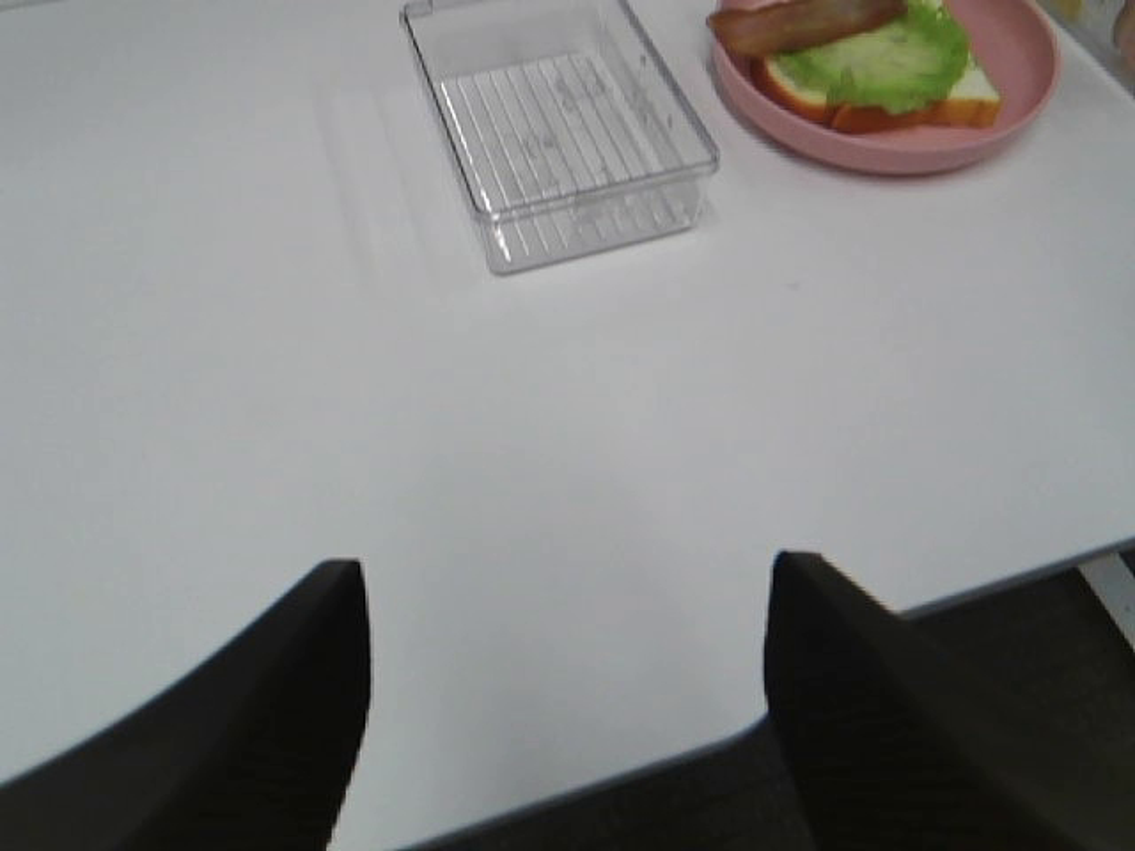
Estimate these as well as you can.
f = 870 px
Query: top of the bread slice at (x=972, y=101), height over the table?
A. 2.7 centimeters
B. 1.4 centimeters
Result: A
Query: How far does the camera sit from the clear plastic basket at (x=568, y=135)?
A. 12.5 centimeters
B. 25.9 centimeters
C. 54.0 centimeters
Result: C
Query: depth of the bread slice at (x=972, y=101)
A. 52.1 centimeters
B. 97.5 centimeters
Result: A
